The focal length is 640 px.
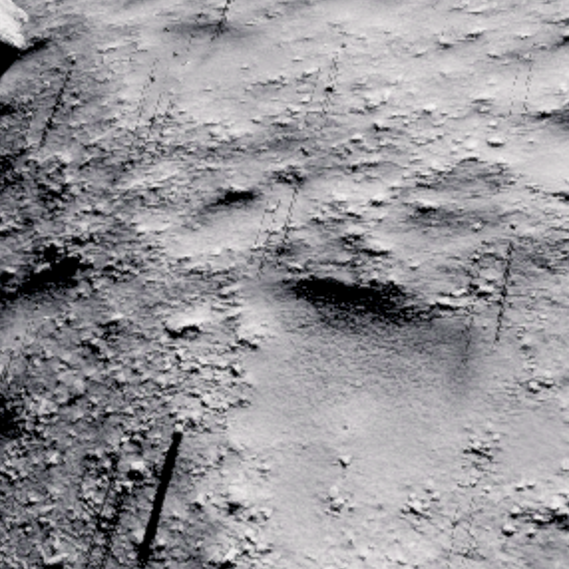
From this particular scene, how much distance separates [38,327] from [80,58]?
11.7ft

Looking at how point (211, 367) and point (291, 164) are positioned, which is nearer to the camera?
point (211, 367)

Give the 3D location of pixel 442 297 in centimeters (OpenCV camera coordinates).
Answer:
(84, 8, 326)

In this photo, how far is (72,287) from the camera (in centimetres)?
446

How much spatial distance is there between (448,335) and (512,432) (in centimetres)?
62

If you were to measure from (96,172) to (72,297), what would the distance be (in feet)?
4.28

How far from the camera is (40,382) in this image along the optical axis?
4024 mm

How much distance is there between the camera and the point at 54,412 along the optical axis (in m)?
3.80

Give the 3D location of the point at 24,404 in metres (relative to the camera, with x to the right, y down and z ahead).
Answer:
(-1.50, 0.74, 3.98)

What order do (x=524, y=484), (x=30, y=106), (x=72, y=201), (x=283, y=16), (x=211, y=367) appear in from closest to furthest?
(x=524, y=484) → (x=211, y=367) → (x=72, y=201) → (x=283, y=16) → (x=30, y=106)

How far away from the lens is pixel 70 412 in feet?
12.2

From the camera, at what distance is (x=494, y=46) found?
15.8 ft

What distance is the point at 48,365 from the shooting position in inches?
161

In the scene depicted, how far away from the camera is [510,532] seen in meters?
2.37

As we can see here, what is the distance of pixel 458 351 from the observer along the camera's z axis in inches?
118

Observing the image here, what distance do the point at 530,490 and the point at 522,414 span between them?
1.18 feet

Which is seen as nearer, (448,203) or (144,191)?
(448,203)

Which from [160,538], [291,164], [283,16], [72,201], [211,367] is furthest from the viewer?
[283,16]

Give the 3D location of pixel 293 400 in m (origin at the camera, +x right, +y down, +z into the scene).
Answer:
(0.06, 0.58, 3.10)

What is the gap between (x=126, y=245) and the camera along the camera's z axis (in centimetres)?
446

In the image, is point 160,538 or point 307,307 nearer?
point 160,538

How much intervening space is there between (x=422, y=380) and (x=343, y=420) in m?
0.42

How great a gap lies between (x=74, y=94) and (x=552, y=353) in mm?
5177
